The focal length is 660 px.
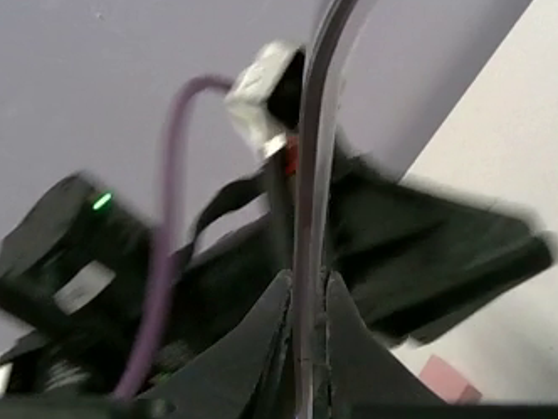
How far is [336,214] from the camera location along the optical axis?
277mm

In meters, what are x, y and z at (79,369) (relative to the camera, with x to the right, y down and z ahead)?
(-0.094, 0.076, 0.323)

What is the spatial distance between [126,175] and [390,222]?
489mm

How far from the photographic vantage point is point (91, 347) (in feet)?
1.035

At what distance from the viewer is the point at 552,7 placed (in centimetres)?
67.1

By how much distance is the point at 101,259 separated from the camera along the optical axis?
291mm

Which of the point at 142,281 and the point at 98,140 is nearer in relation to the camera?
the point at 142,281

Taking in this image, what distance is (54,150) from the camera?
2.203 ft

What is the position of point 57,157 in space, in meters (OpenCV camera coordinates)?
(-0.218, -0.052, 0.675)

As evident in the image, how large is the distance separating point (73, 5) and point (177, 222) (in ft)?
0.802

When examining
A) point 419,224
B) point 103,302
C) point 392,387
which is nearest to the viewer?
point 392,387

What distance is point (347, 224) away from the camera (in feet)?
0.887

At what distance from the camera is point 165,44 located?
2.166ft

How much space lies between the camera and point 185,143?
0.707 metres

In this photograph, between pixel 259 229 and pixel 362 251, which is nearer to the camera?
pixel 362 251

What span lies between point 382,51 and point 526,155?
0.211m

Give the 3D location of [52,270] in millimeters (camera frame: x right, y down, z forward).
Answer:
(-94, 25, 285)

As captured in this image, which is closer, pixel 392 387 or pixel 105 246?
pixel 392 387

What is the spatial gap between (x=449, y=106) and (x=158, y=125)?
13.45 inches

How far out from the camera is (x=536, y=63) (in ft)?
2.136

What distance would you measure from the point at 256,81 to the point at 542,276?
0.321m

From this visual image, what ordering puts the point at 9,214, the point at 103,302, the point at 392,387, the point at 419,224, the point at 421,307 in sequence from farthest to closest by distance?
1. the point at 9,214
2. the point at 103,302
3. the point at 421,307
4. the point at 419,224
5. the point at 392,387
